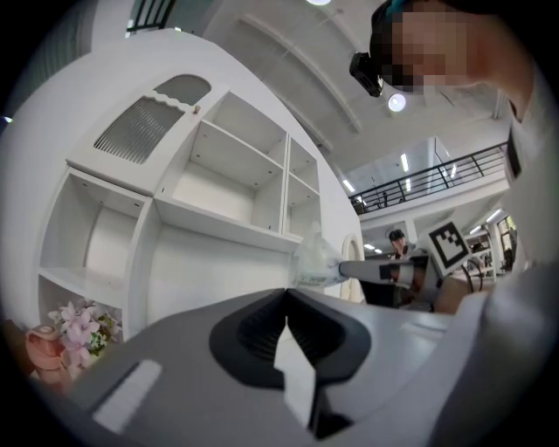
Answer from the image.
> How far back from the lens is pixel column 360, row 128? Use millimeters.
about 3786 millimeters
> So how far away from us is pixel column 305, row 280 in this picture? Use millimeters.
about 202 millimeters
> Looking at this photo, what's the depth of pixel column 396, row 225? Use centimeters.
about 335.2 centimeters
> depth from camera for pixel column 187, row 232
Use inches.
about 18.2 inches
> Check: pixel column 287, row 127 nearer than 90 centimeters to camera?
no
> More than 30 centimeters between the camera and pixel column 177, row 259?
yes
